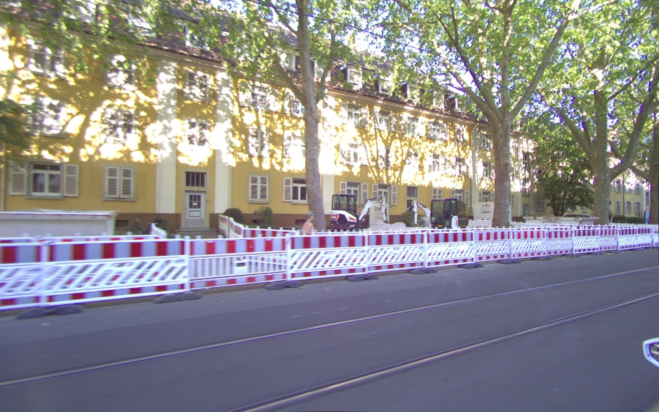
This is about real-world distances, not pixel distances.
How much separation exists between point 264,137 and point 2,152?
13000 mm

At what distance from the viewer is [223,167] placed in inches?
825

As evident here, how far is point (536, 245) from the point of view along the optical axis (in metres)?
12.4

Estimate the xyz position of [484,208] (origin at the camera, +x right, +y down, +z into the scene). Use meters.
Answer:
(13.85, -0.02, 30.59)

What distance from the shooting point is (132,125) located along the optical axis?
61.2ft

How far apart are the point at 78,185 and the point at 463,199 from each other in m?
29.8

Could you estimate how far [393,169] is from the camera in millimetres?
28095

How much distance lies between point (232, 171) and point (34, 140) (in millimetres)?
9637

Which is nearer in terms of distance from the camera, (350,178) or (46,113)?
(46,113)

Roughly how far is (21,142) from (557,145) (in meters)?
42.5

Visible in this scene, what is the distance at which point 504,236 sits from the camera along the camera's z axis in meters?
11.5

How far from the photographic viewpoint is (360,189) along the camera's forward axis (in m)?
26.4

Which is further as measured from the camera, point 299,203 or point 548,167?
point 548,167

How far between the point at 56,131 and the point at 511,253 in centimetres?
2136

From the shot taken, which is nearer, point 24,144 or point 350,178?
point 24,144

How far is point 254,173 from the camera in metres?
22.1

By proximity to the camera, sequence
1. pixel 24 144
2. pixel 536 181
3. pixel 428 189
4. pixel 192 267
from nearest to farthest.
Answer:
pixel 192 267 → pixel 24 144 → pixel 428 189 → pixel 536 181

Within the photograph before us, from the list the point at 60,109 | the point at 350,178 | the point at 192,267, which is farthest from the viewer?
the point at 350,178

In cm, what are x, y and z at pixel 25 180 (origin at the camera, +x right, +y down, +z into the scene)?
(-1483, -132, 1635)

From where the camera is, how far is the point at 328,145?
2494cm

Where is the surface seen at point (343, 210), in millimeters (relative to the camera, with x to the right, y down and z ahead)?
(629, 121, 18738)

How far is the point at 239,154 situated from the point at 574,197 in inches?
1341

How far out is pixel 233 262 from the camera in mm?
6815
